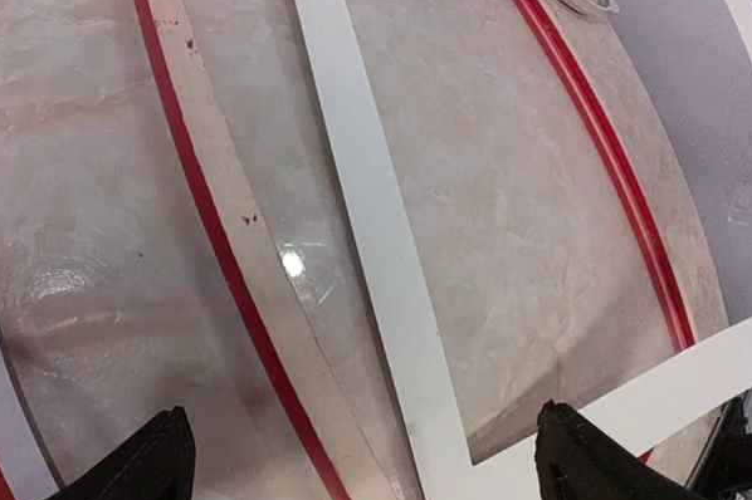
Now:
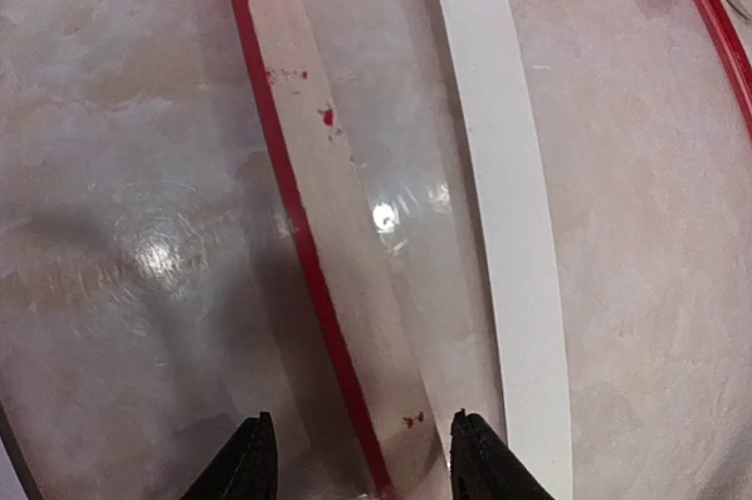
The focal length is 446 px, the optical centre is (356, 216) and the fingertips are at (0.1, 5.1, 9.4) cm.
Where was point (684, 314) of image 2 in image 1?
[503, 195]
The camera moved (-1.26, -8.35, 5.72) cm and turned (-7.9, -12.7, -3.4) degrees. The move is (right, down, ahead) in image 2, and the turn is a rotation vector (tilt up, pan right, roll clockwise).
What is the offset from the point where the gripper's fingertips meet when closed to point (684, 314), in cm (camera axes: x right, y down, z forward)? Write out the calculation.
In image 1: (503, 195)
Lens distortion: too large to triangulate
Depth by eye ≈ 16.3 cm
Right of the camera ≈ 15.1 cm
Down from the camera ≈ 4.5 cm
Offset = (right, down, depth) − fingertips = (15.1, 4.5, 16.3) − (0.1, 5.1, 9.4) = (15.0, -0.6, 6.9) cm
Would closing now pinch that exact spot? no
